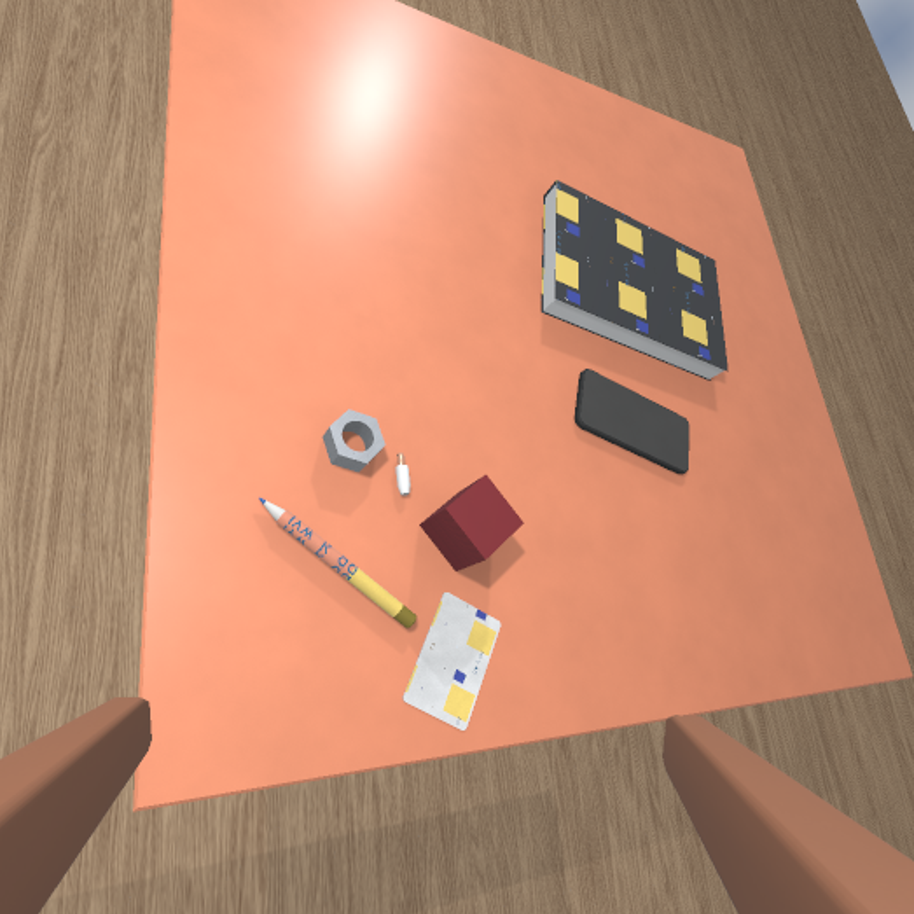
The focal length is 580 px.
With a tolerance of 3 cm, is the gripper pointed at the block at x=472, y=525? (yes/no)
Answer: No.
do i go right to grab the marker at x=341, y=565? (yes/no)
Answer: No.
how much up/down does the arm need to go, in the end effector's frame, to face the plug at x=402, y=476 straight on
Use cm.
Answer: About 0.4 cm up.
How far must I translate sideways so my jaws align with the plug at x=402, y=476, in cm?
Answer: That's 2.0 cm to the left.
